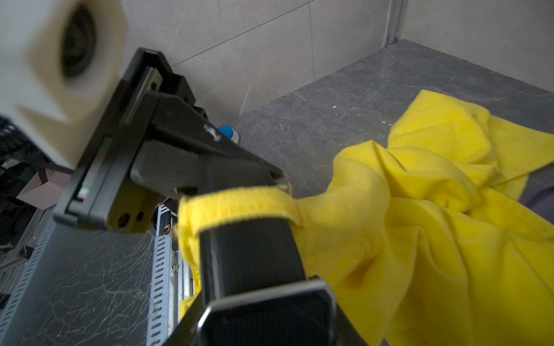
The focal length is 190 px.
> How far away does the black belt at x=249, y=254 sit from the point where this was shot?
About 7 cm.
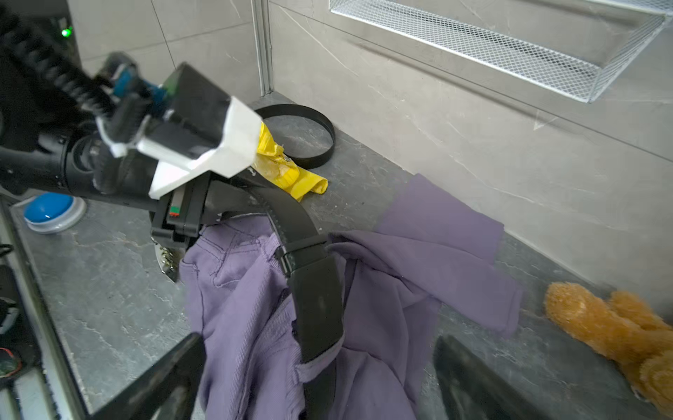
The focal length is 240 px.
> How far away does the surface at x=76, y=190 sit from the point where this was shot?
About 16 cm.
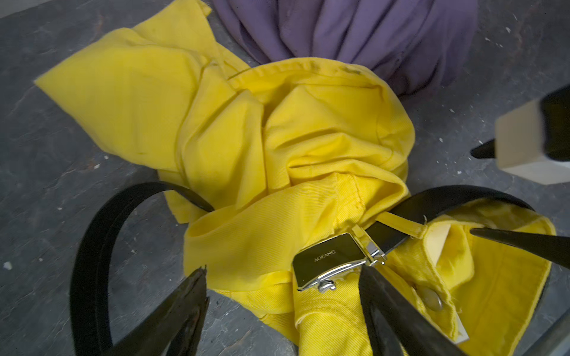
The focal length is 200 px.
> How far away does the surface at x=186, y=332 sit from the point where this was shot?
About 8 cm.
